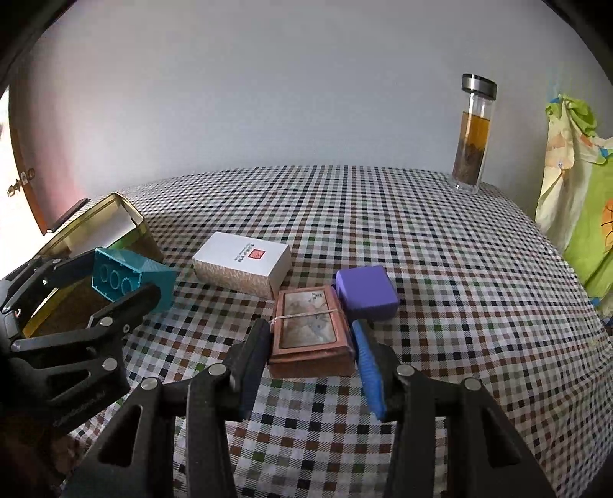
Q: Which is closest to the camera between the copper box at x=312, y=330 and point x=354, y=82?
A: The copper box at x=312, y=330
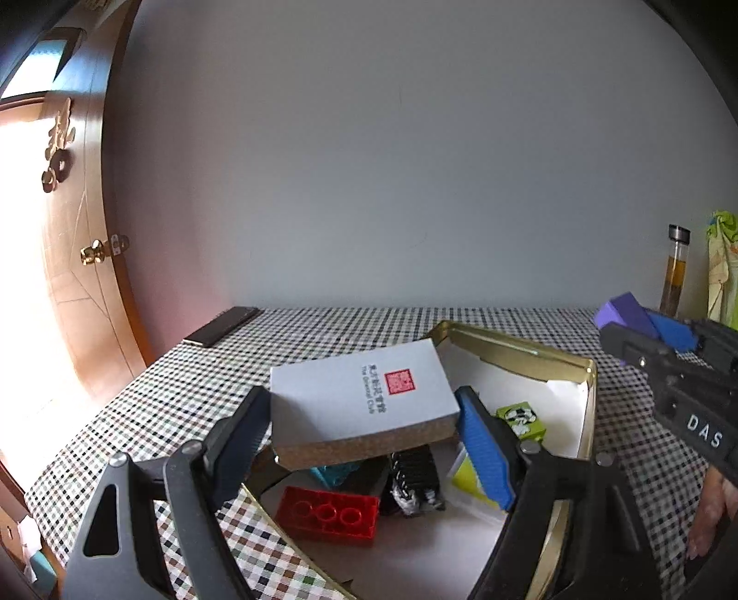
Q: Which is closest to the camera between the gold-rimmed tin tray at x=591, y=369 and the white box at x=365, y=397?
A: The white box
